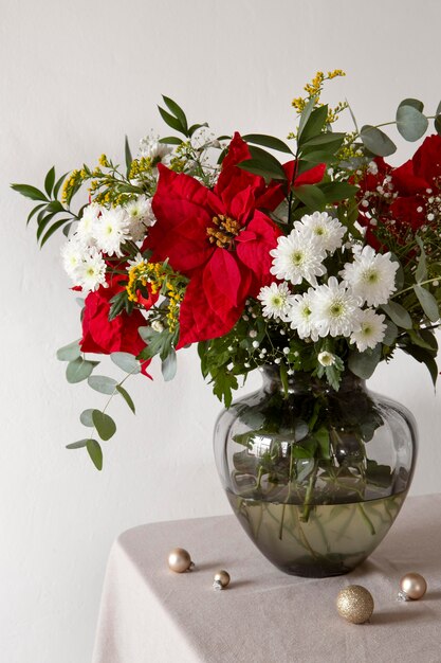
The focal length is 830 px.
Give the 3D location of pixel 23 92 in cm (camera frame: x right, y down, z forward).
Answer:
(-32, -39, 136)

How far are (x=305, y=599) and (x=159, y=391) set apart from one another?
64 centimetres

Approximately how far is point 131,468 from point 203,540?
0.41 meters

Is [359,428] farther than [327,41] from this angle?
No

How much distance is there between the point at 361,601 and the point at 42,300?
80 cm

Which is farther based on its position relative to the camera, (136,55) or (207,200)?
(136,55)

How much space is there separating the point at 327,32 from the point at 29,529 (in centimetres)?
101

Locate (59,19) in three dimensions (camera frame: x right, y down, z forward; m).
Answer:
(-0.26, -0.51, 1.37)

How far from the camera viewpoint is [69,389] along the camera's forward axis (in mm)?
1417

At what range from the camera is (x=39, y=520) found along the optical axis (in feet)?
4.71

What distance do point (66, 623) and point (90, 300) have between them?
2.72ft

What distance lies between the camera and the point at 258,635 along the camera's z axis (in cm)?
80

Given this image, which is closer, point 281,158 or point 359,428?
point 359,428

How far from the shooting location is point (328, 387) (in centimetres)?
86

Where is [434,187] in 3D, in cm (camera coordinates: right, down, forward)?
(21, -14, 83)

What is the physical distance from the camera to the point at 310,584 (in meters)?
0.90

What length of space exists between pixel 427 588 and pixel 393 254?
1.24 feet

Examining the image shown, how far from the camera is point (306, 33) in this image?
1.47 m

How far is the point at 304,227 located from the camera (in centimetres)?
71

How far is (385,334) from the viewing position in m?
0.77

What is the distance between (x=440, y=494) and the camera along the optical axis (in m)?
1.25
